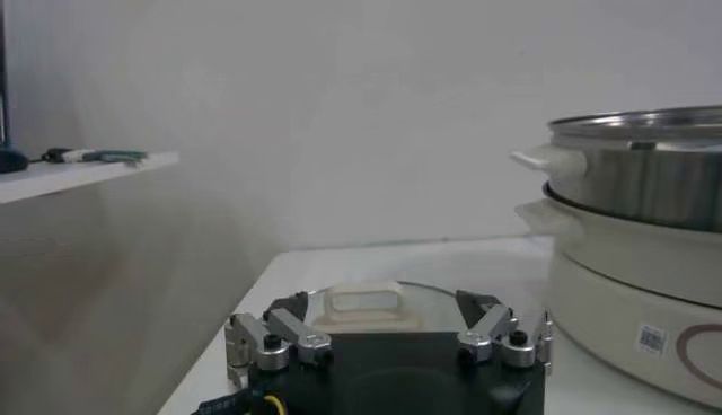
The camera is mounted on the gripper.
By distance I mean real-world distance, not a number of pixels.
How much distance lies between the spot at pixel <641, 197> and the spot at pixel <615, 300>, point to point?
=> 93mm.
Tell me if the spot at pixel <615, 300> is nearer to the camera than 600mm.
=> Yes.
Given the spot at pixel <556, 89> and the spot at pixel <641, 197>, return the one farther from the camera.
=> The spot at pixel <556, 89>.
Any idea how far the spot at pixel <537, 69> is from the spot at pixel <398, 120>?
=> 244mm.
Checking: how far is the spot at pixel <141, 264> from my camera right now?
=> 744mm.
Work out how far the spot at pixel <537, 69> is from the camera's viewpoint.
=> 615mm.
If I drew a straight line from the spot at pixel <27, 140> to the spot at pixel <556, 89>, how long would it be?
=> 965mm.
